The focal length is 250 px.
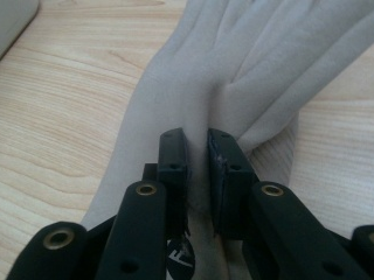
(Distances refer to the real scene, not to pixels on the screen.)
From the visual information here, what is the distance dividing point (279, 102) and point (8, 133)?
179 millimetres

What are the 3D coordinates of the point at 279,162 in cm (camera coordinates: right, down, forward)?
(3.9, 1.0, 10.9)

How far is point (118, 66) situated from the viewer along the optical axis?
7.21 inches

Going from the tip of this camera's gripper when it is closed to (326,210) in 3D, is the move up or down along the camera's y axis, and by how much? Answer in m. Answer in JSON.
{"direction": "down", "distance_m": 0.025}

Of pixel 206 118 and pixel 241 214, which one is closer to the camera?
pixel 241 214

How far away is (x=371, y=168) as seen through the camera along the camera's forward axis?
12.3 cm

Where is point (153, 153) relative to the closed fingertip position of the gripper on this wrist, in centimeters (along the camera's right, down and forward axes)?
(-1.8, 0.0, 1.4)

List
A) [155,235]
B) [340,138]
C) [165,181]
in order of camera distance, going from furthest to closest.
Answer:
[340,138] → [165,181] → [155,235]

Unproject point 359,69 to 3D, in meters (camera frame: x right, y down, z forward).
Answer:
(0.096, -0.039, 0.147)

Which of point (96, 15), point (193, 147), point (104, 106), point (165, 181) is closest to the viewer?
point (165, 181)

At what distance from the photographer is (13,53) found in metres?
0.216

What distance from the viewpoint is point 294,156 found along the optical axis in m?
0.118

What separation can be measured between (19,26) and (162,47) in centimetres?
15.4

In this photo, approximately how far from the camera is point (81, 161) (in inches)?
5.98

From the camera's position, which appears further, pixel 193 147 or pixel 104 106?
pixel 104 106

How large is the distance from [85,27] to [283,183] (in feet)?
0.660

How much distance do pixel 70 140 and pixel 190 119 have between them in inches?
3.48

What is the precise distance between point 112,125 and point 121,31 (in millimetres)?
89

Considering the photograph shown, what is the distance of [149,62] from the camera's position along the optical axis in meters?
0.180

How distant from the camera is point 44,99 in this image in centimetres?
18.3

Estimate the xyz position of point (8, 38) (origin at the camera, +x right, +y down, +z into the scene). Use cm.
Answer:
(-15.9, -9.2, 21.5)

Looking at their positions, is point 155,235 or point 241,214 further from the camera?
point 241,214

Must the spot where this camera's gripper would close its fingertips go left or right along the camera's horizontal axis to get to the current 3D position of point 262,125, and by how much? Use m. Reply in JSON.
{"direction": "right", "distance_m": 0.033}

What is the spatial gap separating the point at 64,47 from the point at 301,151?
0.640 ft

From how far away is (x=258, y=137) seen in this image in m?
0.116

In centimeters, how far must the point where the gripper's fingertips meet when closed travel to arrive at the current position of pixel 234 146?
2.8

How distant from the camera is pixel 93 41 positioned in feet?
0.664
